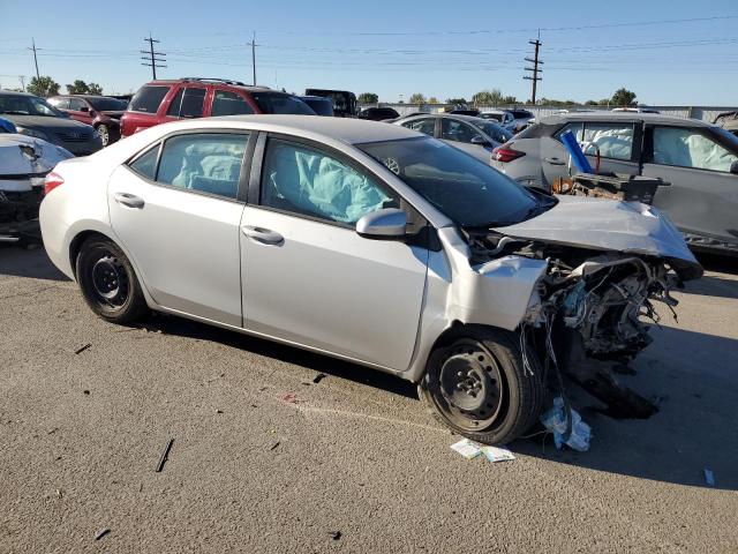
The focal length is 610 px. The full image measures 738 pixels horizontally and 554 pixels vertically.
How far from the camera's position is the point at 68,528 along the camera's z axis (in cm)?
266

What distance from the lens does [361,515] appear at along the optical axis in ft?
9.18

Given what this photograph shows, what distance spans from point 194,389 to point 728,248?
5.87m

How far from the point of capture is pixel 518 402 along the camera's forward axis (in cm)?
320

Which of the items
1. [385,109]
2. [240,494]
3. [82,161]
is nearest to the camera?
[240,494]

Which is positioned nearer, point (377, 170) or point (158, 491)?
point (158, 491)

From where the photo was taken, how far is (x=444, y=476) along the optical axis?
3102 mm

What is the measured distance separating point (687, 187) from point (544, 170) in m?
1.63

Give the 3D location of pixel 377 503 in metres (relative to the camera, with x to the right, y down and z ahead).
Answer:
(0.04, 1.06, 2.88)

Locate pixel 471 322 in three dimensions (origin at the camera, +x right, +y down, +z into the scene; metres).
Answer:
(0.53, 0.24, 3.21)

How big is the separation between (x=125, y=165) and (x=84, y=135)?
10715 mm

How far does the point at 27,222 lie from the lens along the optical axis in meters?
6.90

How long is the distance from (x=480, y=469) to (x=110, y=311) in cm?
315

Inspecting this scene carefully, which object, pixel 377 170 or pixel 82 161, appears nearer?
pixel 377 170

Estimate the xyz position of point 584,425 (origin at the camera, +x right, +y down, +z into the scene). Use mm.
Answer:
(1218, 839, 3480)

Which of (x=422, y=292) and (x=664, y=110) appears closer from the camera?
(x=422, y=292)

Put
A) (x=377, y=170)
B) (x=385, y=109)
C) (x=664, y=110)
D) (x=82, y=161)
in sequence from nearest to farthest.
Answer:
(x=377, y=170) < (x=82, y=161) < (x=385, y=109) < (x=664, y=110)

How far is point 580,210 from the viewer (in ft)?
13.1

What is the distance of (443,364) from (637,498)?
1156mm

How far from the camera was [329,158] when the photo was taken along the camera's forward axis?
147 inches

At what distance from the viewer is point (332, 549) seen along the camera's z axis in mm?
2580

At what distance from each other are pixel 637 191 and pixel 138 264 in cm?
408

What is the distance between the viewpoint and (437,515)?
2811mm
